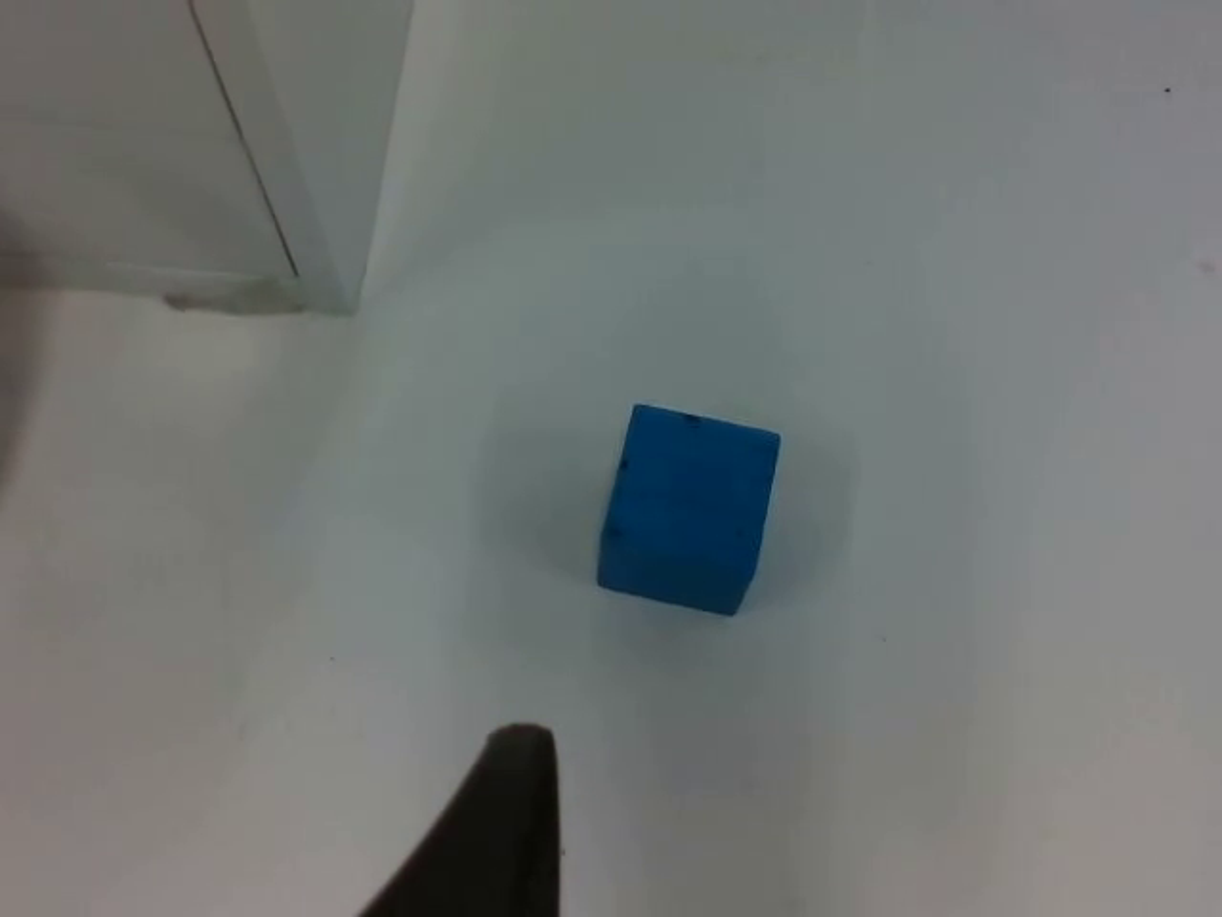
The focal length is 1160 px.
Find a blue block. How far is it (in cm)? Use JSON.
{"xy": [688, 505], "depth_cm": 36.9}
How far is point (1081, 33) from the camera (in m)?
0.531
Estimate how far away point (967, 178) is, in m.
0.493
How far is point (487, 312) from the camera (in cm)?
45.7
